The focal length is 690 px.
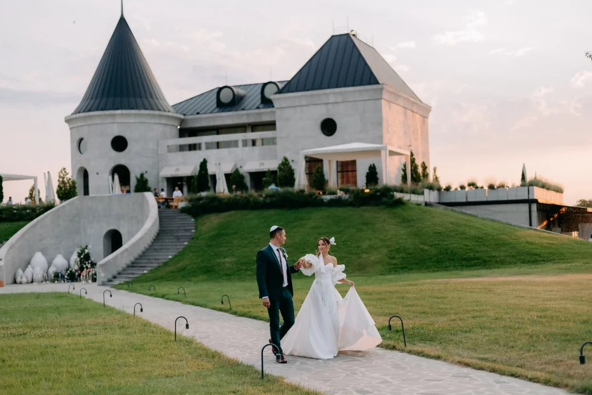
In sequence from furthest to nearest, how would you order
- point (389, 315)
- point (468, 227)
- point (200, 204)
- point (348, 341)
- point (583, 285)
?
point (200, 204) > point (468, 227) > point (583, 285) > point (389, 315) > point (348, 341)

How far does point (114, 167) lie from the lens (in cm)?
5073

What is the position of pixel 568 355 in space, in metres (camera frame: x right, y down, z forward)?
(4.05, 2.35, 10.29)

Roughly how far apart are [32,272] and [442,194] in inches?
950

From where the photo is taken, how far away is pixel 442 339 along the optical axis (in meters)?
12.3

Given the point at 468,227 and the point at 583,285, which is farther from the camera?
the point at 468,227

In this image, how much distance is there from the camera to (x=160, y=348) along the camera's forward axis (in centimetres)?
1226

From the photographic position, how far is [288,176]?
44.3m

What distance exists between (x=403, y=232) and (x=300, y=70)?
1993 cm

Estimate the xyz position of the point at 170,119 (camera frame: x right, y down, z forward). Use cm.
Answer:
(-935, -580, 5171)

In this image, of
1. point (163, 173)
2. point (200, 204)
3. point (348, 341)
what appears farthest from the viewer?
point (163, 173)

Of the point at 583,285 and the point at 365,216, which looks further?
the point at 365,216

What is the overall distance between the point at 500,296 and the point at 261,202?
22.6m

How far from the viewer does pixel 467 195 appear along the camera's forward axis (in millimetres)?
42232

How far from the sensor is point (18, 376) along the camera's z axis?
998cm

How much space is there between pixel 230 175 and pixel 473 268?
24.1 m

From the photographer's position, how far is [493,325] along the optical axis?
525 inches

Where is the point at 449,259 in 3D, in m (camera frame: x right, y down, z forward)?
(6.45, 2.60, 29.12)

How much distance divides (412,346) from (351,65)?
37463 millimetres

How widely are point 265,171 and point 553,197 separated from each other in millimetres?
18963

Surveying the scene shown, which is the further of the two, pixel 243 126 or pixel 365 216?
pixel 243 126

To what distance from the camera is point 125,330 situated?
1447cm

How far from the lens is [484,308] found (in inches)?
623
